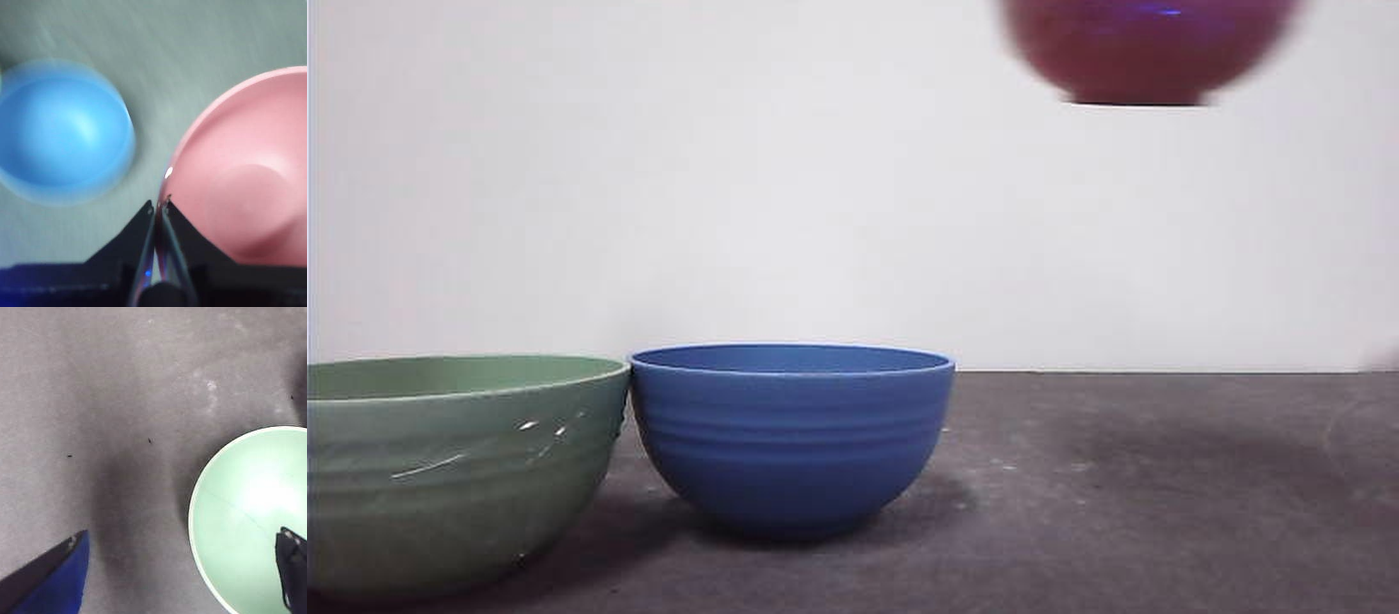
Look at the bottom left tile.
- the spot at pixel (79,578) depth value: 4.2 in
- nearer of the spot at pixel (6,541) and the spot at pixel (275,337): The spot at pixel (6,541)
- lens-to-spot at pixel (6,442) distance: 15.6 in
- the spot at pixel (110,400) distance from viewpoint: 16.1 in
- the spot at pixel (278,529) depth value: 13.6 in
